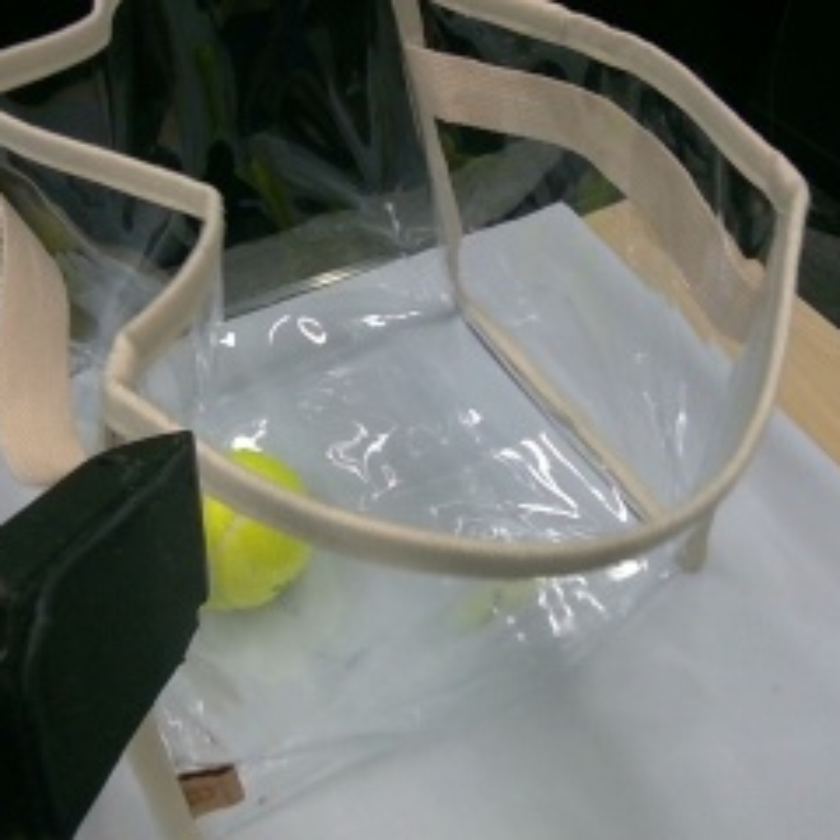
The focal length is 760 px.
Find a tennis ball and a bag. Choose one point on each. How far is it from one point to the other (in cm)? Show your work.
Tennis ball: at (257, 558), depth ≈ 29.4 cm
Bag: at (383, 236), depth ≈ 40.6 cm
Difference in the image plane ≈ 15.6 cm
Depth difference = 40.6 − 29.4 = 11.2 cm
Total distance = √(difference in the image plane² + depth difference²) = √(15.6² + 11.2²) = 19.2 cm
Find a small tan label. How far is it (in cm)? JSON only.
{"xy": [211, 789], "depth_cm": 25.3}
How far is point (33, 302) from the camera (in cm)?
25.0
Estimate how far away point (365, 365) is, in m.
0.427
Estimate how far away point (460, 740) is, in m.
0.305
